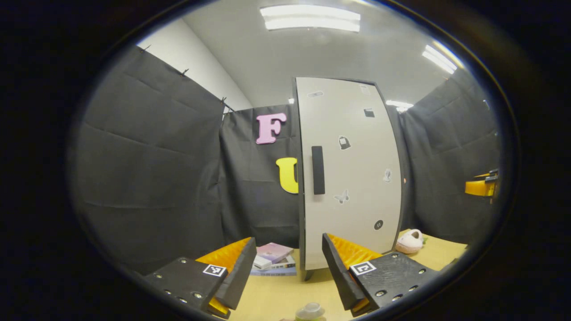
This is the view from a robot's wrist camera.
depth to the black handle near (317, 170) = 42.8 cm
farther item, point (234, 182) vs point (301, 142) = Point (234, 182)
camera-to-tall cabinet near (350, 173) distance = 43.1 cm
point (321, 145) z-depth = 46.1 cm
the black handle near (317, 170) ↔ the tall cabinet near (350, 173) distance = 11.4 cm
